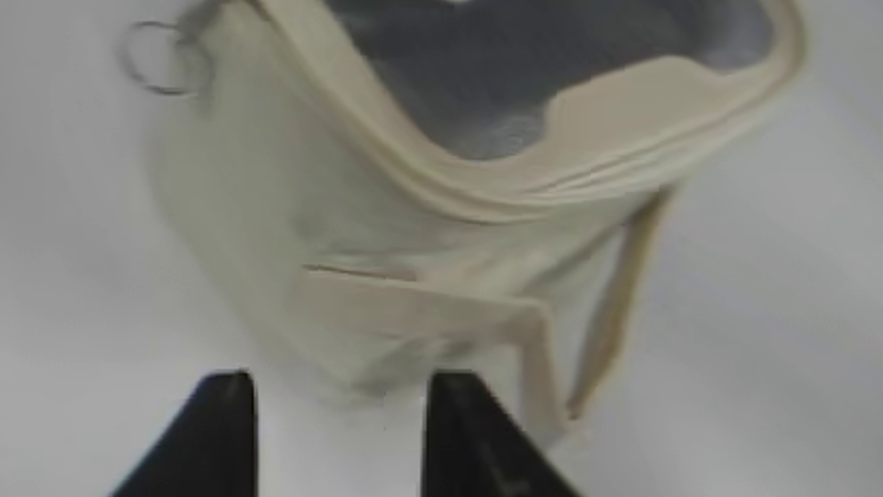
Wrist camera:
From the camera's perspective on the wrist, up or down to point at the bag at x=562, y=1?
=> Up
What forward advance puts the fingertips level with the bag at x=562, y=1?
=> Roughly 169 mm
Is the bag at x=562, y=1 located on the left relative to the gripper in this image? Return a boolean.
=> False
